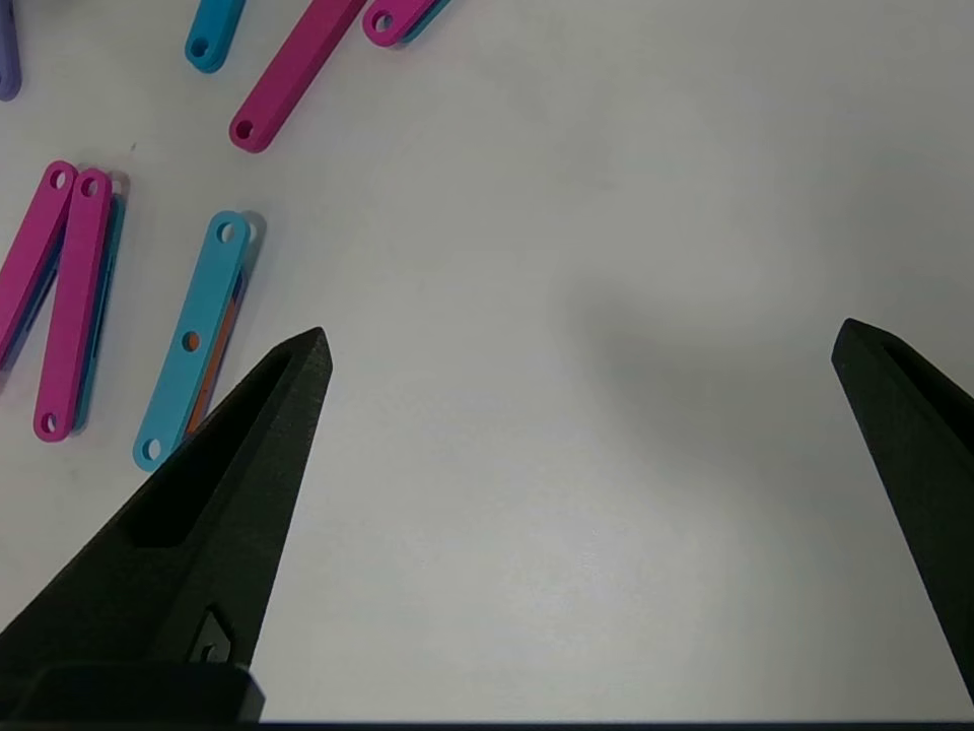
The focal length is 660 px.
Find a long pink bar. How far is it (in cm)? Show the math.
Position in the image: (91, 196)
Edges: (51, 441), (96, 170)
Size in pixels = sqrt((96 - 51)**2 + (441 - 170)**2) = 275 px
True size ~ 12.8 cm
Distance from the camera = focal length * true size / size in pixels = 660 * 12.8 / 275 = 30.7 cm
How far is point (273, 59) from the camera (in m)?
0.290
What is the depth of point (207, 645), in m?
0.077
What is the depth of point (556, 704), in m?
0.244
